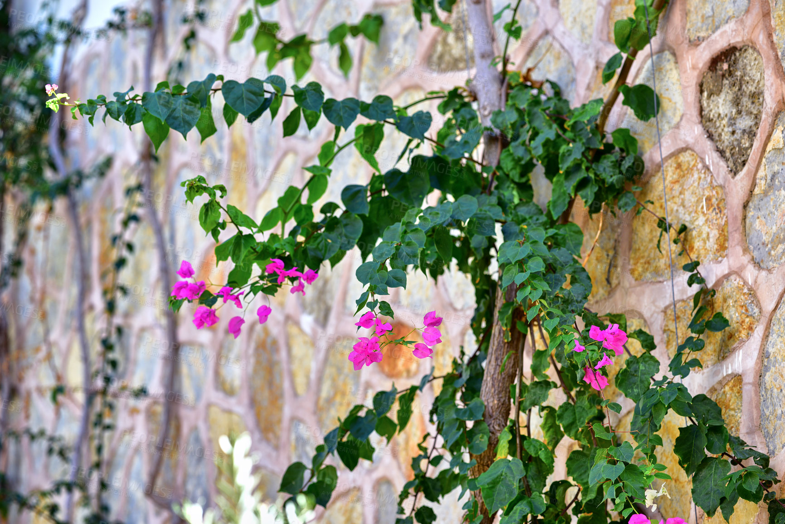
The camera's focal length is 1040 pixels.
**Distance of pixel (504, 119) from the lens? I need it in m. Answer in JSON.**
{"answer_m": 2.04}

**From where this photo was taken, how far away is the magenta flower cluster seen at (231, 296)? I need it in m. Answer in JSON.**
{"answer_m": 1.86}

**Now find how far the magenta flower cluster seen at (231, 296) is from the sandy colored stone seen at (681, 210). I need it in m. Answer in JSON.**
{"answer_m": 0.85}

